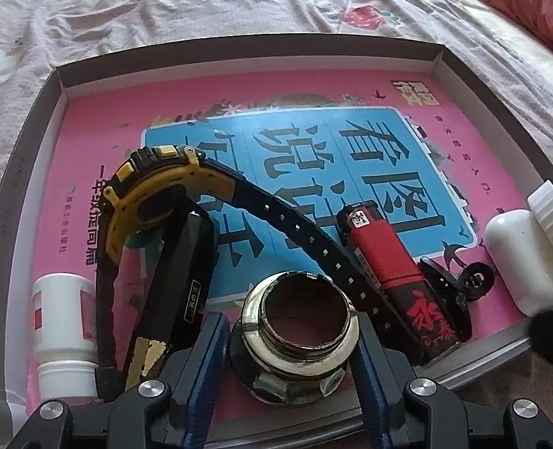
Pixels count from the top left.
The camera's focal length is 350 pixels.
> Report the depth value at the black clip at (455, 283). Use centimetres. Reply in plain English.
The range from the camera to the black clip at (455, 283) is 13.7 centimetres.
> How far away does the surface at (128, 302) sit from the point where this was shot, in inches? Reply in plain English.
From where the picture was taken, the surface at (128, 302) is about 5.3 inches away.
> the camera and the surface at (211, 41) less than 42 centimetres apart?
yes
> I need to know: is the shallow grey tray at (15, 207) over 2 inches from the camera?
yes
